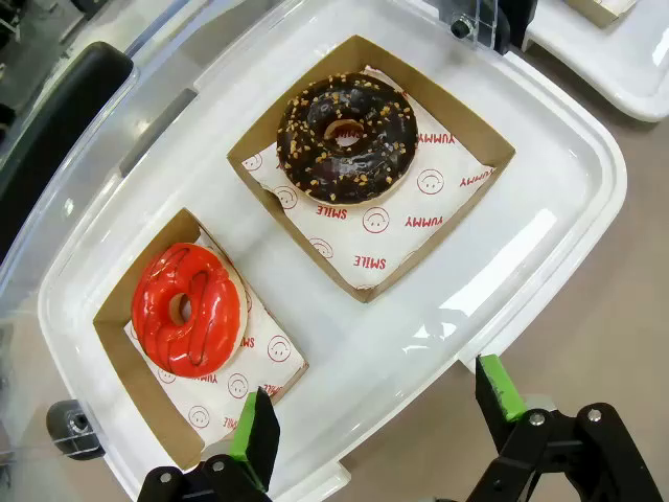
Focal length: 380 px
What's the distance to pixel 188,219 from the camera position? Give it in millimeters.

Approximately 254 mm.

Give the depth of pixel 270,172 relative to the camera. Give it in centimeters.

Approximately 25.0 cm.

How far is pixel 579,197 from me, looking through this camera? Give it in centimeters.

Approximately 21.0 cm.

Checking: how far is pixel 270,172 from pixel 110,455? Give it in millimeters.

Approximately 271 mm.

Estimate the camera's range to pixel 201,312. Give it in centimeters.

Approximately 23.1 cm.

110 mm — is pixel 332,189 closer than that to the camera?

No.

